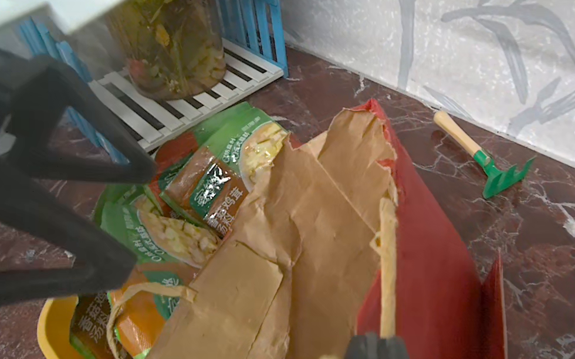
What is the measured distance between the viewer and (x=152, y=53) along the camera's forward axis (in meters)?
0.629

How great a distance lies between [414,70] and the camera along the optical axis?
631 millimetres

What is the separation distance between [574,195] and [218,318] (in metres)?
0.457

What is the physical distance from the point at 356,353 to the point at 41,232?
0.461 ft

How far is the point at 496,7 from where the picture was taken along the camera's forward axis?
1.557 feet

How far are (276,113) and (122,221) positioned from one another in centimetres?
33.7

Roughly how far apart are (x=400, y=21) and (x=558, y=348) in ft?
1.551

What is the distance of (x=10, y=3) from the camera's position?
17.9 centimetres

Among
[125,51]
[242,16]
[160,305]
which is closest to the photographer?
[160,305]

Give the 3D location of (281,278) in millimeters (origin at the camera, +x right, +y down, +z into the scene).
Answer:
(-1, 47, 220)

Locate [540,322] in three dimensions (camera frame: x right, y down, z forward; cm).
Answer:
(24.5, 13.1, 35.9)

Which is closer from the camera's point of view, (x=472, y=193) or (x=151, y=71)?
(x=472, y=193)

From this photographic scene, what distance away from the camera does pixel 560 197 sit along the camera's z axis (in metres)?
0.445

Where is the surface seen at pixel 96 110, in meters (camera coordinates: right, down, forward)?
(-0.111, -0.041, 0.266)

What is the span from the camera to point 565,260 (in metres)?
0.392

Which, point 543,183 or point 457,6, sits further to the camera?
point 457,6

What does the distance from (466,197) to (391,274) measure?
0.404m

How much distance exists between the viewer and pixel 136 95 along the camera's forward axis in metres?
0.675

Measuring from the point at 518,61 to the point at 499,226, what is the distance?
0.226 m

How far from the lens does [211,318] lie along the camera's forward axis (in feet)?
0.699

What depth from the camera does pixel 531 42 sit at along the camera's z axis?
1.519 ft

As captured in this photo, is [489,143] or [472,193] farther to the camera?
[489,143]

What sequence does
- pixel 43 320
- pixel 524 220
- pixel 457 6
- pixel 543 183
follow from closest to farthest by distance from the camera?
pixel 43 320 → pixel 524 220 → pixel 543 183 → pixel 457 6
